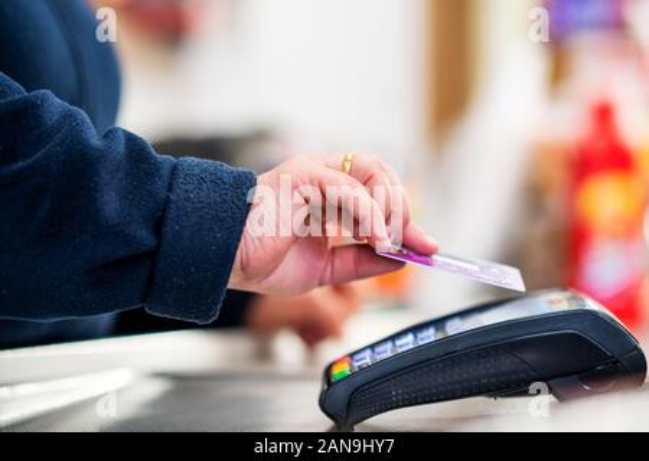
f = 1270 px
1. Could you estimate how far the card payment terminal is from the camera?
64.5 cm
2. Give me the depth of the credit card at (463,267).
67.5 cm
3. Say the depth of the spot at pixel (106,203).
60.8 cm
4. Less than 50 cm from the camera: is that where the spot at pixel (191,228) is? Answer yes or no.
No
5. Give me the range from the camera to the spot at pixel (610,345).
64.4 cm
